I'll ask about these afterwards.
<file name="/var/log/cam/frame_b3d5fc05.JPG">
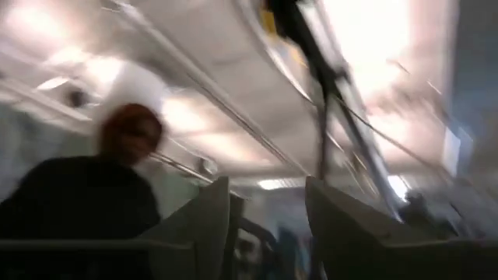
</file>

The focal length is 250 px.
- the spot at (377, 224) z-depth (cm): 6.6
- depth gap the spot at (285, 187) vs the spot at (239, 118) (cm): 197.1
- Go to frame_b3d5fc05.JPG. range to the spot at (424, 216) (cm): 55.8
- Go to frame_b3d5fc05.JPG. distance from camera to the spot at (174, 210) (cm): 241.3
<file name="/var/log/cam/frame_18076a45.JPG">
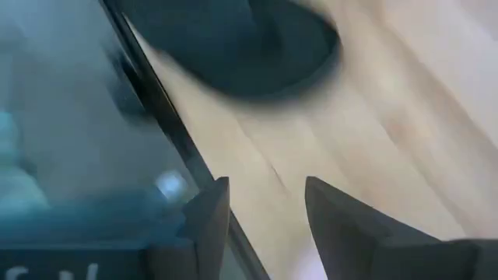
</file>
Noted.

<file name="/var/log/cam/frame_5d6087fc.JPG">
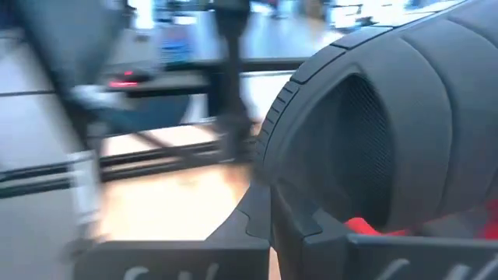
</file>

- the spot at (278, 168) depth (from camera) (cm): 10.4
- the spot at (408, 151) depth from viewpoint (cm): 10.5
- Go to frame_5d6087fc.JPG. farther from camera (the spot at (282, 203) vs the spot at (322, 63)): spot at (322, 63)
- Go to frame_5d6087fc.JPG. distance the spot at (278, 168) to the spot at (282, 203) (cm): 2.6
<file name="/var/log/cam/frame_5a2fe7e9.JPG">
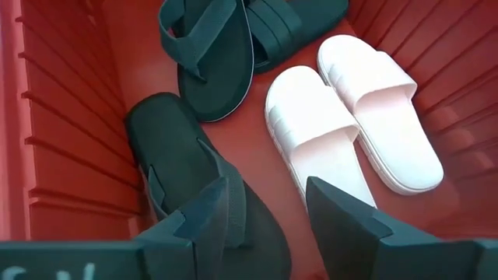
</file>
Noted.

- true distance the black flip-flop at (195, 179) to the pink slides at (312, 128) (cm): 15.2
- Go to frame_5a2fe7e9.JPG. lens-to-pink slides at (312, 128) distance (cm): 29.8
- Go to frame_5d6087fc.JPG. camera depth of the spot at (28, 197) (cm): 56.5
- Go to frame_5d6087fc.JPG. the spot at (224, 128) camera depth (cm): 62.4
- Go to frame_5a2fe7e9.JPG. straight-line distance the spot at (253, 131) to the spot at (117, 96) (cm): 19.1
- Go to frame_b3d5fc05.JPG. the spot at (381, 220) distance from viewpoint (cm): 6.8
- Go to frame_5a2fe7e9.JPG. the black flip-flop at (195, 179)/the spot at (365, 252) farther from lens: black flip-flop at (195, 179)
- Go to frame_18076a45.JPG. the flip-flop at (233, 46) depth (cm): 21.3
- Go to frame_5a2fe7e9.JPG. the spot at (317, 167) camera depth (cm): 31.6
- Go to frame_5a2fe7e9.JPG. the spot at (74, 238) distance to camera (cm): 15.8
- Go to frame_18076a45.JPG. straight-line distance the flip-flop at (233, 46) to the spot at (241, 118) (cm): 6.2
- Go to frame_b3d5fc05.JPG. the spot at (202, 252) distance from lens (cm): 6.4
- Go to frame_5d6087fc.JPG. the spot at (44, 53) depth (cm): 41.5
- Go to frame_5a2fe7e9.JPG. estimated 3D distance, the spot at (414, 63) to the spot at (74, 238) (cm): 41.1
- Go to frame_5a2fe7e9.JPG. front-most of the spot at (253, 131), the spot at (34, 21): spot at (34, 21)
